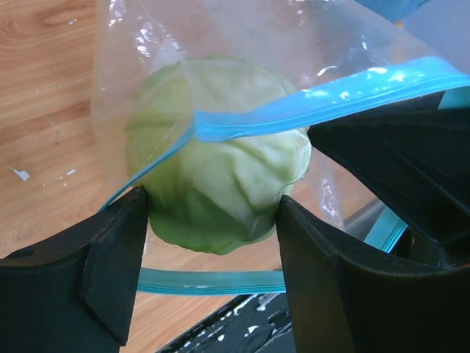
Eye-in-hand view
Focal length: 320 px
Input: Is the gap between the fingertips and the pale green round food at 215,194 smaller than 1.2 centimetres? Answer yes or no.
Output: no
